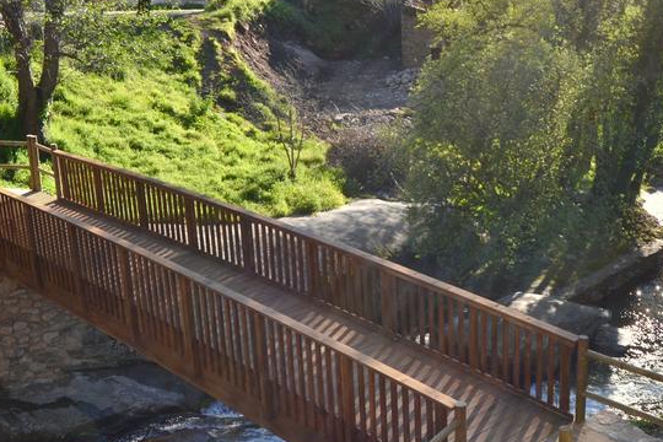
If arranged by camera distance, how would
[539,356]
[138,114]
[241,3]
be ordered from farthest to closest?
[241,3]
[138,114]
[539,356]

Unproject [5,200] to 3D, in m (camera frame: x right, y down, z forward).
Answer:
(-4.34, -0.28, 12.22)

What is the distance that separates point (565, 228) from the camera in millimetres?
16114

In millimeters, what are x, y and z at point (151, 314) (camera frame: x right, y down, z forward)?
(-1970, 1040, 9908)

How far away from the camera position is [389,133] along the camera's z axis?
61.8ft

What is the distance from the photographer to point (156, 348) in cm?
999

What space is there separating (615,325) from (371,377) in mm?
9706

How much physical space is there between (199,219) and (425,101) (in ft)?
18.2

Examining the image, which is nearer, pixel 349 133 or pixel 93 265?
pixel 93 265

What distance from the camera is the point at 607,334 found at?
14853 millimetres

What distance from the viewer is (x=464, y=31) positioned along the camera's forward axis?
19424mm

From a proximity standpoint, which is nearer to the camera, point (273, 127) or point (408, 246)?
point (408, 246)

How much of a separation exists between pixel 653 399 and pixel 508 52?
6.73 m

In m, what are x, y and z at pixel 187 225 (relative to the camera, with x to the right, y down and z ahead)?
(-1.98, 0.06, 12.34)

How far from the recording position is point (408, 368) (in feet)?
28.8

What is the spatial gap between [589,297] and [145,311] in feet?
31.6

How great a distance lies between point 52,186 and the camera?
1768 centimetres

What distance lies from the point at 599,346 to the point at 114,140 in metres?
13.4

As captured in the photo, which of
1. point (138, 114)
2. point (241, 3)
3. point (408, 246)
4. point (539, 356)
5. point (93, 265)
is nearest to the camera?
point (539, 356)

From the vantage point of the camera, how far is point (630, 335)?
15.0m

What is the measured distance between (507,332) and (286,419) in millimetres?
2271

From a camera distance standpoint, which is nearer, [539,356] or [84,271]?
[539,356]

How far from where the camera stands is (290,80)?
107 feet
